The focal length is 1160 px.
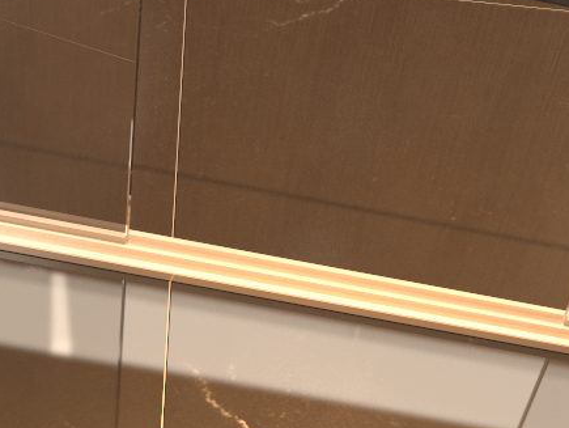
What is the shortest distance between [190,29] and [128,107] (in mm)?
719

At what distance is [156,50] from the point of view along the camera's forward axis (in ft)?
7.75

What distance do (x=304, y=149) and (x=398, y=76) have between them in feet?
1.08

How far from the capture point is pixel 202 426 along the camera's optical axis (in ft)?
5.68

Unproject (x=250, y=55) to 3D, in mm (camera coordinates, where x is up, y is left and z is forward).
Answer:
(325, 70, 2389)

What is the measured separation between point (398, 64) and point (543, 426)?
920 mm

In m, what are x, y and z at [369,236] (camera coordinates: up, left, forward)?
(-0.04, -0.15, 2.05)

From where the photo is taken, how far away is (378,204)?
211 cm

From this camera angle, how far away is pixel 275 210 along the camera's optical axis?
6.80 feet

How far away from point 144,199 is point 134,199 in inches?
0.7

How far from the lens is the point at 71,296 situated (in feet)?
6.16

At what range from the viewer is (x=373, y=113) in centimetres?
230

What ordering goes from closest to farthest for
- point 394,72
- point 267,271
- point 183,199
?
point 267,271 < point 183,199 < point 394,72

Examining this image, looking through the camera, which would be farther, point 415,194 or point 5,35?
point 415,194

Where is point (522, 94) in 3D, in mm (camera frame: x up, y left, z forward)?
(251, -503, 2412)

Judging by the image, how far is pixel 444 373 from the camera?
6.07 ft

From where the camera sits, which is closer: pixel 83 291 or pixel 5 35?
pixel 5 35

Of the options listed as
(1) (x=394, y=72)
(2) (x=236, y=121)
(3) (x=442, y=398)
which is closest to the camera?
(3) (x=442, y=398)

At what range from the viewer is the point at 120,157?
1817 millimetres

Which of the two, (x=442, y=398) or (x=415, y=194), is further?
(x=415, y=194)

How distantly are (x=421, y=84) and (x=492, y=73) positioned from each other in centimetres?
17

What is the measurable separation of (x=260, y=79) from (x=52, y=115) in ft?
2.12

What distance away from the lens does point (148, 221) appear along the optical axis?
201cm
